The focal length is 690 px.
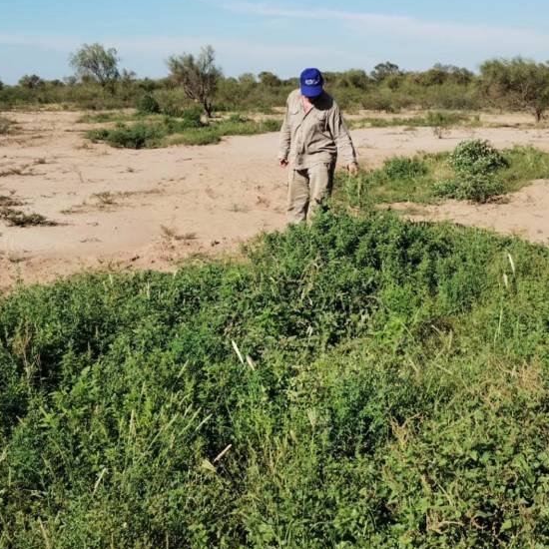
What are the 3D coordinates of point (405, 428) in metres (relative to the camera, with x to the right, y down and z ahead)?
(0.71, 0.84, 3.71)

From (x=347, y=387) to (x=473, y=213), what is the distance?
6441 mm

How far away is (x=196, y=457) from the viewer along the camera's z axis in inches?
143

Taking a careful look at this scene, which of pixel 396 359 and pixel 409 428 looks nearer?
pixel 409 428

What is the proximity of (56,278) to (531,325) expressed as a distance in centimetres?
434

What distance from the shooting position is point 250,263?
680 cm

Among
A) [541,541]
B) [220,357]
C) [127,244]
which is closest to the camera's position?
[541,541]

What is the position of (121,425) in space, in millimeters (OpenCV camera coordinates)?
(-807, 797, 3635)

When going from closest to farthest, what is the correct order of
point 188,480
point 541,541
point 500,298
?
point 541,541
point 188,480
point 500,298

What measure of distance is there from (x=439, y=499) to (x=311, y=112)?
521cm

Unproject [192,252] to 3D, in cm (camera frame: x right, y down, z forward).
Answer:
(-93, -25, 785)

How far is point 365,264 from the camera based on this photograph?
20.6 feet

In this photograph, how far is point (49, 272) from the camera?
7065mm

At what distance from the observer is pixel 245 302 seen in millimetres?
5395

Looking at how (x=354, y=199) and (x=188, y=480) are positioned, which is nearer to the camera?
(x=188, y=480)

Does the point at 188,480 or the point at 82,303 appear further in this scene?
the point at 82,303

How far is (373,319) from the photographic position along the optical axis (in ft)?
17.8

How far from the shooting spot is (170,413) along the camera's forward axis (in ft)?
12.9

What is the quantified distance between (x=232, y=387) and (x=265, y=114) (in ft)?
87.7

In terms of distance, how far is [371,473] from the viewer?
11.0 feet

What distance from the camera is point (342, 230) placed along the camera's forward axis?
639 cm

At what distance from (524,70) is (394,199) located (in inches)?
615

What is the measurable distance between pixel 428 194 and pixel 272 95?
2717 centimetres
